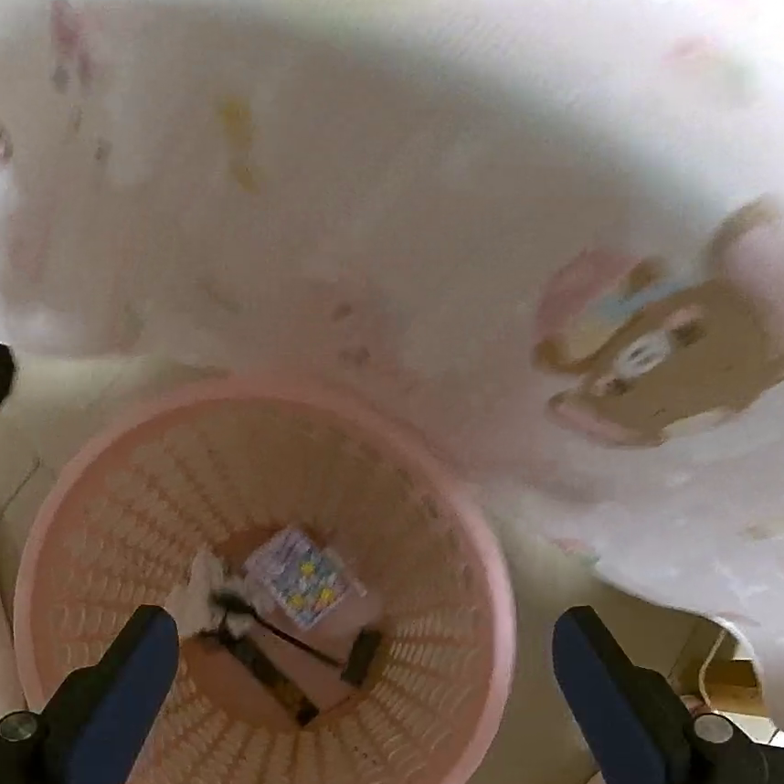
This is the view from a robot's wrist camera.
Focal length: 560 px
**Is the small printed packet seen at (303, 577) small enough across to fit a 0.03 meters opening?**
Nope.

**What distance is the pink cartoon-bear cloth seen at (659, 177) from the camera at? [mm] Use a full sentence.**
The camera is separated from the pink cartoon-bear cloth seen at (659, 177) by 70 millimeters.

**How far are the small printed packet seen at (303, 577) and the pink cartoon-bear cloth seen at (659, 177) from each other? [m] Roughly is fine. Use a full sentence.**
Between the small printed packet seen at (303, 577) and the pink cartoon-bear cloth seen at (659, 177), the distance is 0.41 meters.

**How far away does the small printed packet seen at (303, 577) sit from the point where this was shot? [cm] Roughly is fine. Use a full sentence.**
Relative to the camera, the small printed packet seen at (303, 577) sits at a depth of 45 centimeters.

